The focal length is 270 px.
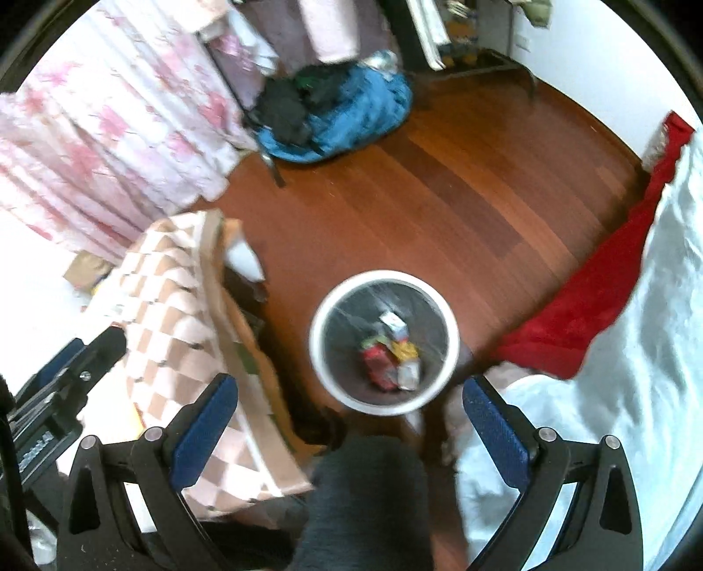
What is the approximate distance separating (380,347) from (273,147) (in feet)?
2.627

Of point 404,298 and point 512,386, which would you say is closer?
point 512,386

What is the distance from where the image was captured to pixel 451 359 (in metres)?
0.418

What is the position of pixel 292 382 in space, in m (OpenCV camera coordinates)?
(-0.165, 0.241, 0.750)

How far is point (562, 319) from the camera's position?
36.9 centimetres

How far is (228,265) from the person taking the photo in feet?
2.270

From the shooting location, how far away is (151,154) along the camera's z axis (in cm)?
77.3

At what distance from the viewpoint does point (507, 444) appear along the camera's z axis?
6.8 centimetres

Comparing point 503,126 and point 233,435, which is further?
point 503,126

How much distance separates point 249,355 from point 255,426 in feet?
0.541

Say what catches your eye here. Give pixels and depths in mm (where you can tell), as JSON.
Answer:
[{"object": "dark slipper", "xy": [320, 428], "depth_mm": 657}, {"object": "red can", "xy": [379, 361], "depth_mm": 574}, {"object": "round white-rimmed trash bin", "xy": [317, 356], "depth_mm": 463}, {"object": "red blanket", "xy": [606, 290]}]

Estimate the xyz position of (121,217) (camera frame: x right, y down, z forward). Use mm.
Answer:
(-953, -341, 801)

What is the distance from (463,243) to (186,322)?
28.92 inches

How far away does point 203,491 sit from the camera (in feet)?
0.918

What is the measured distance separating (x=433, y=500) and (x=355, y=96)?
1276 millimetres

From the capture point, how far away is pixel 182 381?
33.4 cm

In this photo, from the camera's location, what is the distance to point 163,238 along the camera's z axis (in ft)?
1.470

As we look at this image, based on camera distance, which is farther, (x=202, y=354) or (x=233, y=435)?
(x=202, y=354)
